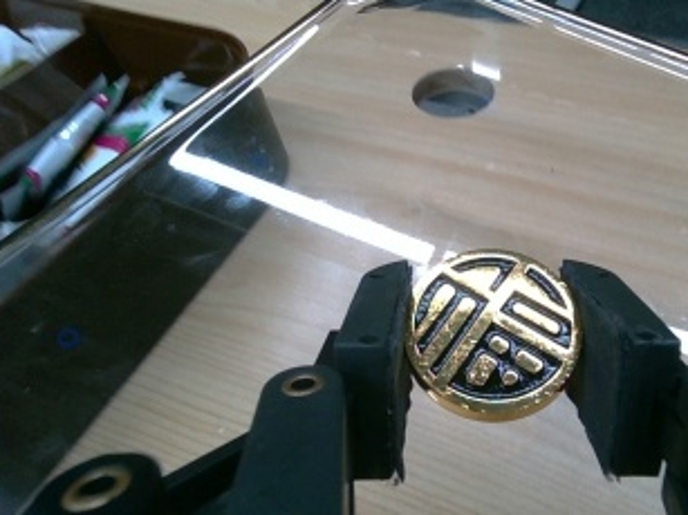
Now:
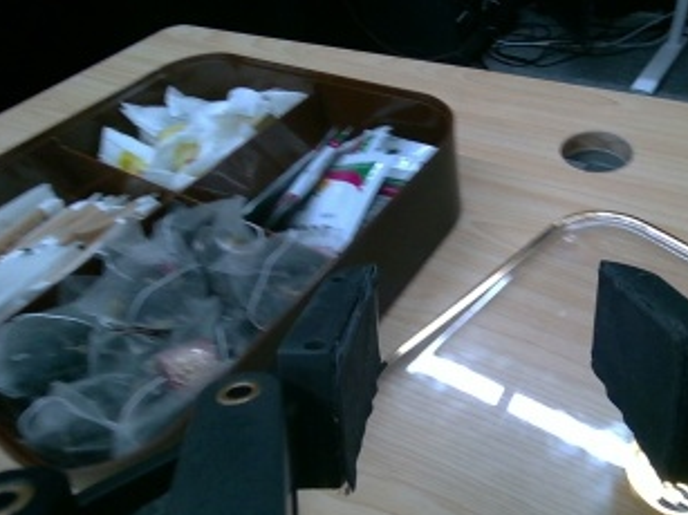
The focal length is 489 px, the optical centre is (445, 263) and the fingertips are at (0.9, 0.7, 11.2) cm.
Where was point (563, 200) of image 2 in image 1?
[408, 154]
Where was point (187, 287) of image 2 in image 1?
out of view
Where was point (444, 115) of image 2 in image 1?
[240, 55]
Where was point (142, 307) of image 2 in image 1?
out of view
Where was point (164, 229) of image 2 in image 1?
out of view
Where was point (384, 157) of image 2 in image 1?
[160, 116]
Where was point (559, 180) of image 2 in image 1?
[406, 129]
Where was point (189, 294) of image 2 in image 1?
out of view
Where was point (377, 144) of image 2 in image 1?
[160, 98]
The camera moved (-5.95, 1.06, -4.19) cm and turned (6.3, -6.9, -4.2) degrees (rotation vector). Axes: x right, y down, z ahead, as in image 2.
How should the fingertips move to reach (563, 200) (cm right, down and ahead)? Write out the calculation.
In image 1: (408, 154)
Lens distortion: small
Corrected for the turn = (408, 154) rotated by (-6.3, 6.9, 4.2) degrees = (473, 209)
Parallax in x = 473 - 563 = -90 px
Pixels from centre = 473 - 445 = 28 px
Depth = (focal length · move right - pixels from centre · move ahead) / parallax = (489 · (-5.95) - 28 · (-4.19)) / (-90) = (-2909.55 - (-117.32)) / (-90) = -2792.23 / (-90) = 31.0 cm
Right of the camera = (x - centre x) · depth / focal length = (563 - 445) · 31.0 / 489 = 7.5 cm
Down from the camera = (y - centre y) · depth / focal length = (200 - 263) · 31.0 / 489 = -4.0 cm
From the fingertips = (right, down, depth) - fingertips = (7.5, -4.0, 31.0) - (0.9, 0.7, 11.2) = (6.6, -4.7, 19.8) cm
Between the fingers? no
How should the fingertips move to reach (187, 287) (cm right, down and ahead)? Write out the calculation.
In image 1: out of view, so can't triangulate
Depth by eye ≈ 22.1 cm
Right of the camera = (x - centre x) · depth / focal length = (187 - 445) · 22.1 / 489 = -11.7 cm
Down from the camera = (y - centre y) · depth / focal length = (287 - 263) · 22.1 / 489 = 1.1 cm
From the fingertips = (right, down, depth) - fingertips = (-11.7, 1.1, 22.1) - (0.9, 0.7, 11.2) = (-12.6, 0.4, 10.9) cm
Between the fingers? no
